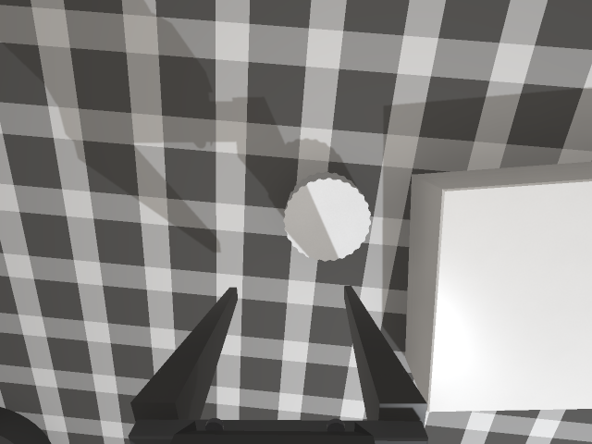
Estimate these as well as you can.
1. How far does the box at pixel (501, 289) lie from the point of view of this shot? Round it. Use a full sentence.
From the look of it, the box at pixel (501, 289) is 14 cm from the camera.
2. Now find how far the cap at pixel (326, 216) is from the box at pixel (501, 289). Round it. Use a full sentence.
Measured in 3D, the distance from the box at pixel (501, 289) to the cap at pixel (326, 216) is 9 cm.
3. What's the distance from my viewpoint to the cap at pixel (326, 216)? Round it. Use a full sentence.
The z-distance from the camera to the cap at pixel (326, 216) is 16 cm.
